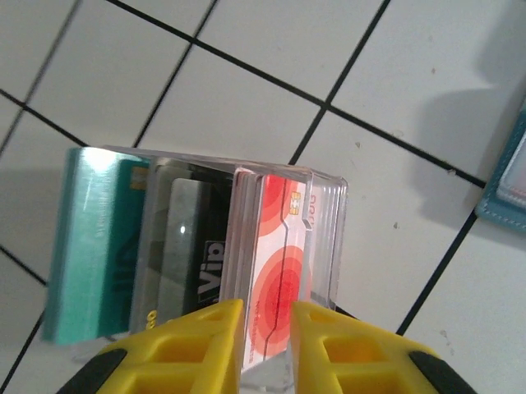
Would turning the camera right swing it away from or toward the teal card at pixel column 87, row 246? away from
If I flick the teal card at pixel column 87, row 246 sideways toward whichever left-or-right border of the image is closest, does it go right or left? left
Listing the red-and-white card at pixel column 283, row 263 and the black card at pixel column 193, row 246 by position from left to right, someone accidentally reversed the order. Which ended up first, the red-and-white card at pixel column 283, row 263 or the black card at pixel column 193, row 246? the red-and-white card
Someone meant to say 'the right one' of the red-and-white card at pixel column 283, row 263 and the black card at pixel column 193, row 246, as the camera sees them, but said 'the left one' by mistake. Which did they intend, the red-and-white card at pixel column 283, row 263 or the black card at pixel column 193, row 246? the red-and-white card
